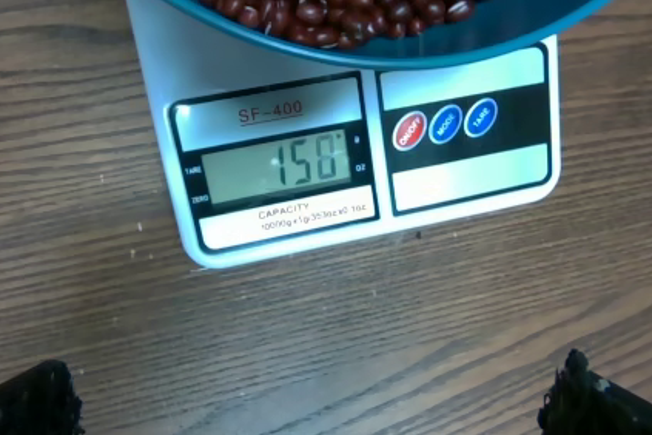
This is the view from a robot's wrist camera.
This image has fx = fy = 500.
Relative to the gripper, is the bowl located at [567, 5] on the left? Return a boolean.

False

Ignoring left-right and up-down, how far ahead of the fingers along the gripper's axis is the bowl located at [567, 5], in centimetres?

5.1 centimeters forward.

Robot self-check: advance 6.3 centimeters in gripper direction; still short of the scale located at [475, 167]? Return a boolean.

True

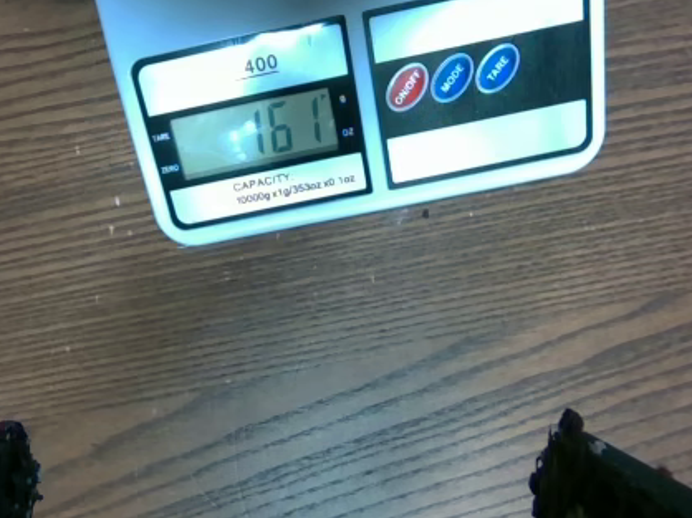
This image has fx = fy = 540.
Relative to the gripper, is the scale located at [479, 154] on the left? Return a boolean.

False

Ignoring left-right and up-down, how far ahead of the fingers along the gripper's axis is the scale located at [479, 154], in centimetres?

10.4 centimeters forward.

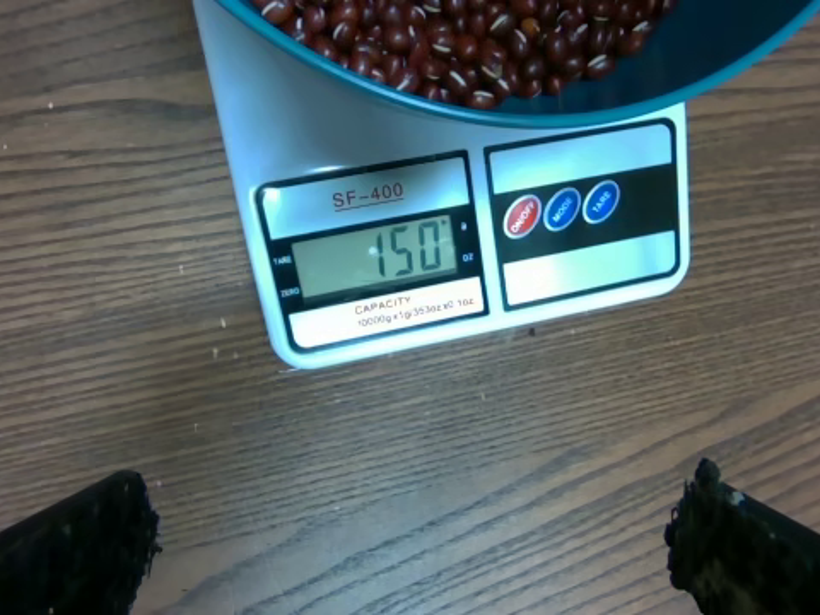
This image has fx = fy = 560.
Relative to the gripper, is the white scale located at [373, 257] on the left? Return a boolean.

True

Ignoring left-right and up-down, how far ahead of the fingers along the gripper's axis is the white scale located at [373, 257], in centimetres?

10.1 centimeters forward.

